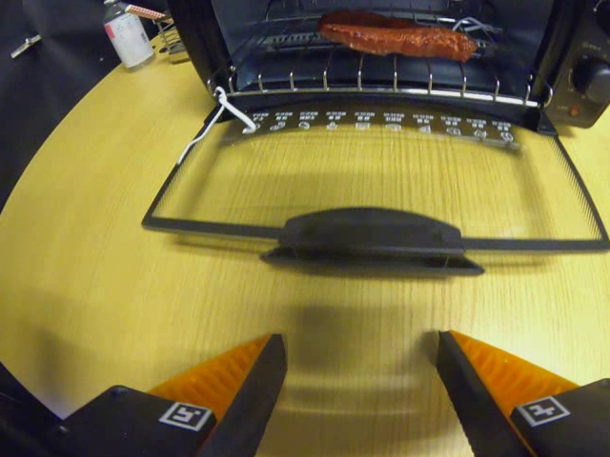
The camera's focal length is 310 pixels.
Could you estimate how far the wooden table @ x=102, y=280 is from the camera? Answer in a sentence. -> The wooden table @ x=102, y=280 lies at roughly 222 mm from the camera.
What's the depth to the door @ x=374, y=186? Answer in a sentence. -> The estimated depth of the door @ x=374, y=186 from the camera is 211 mm.
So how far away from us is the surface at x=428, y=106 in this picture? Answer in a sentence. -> The camera is separated from the surface at x=428, y=106 by 211 mm.
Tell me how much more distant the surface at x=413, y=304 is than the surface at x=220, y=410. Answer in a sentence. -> Behind the surface at x=220, y=410, at a greater camera distance, sits the surface at x=413, y=304, by 82 mm.
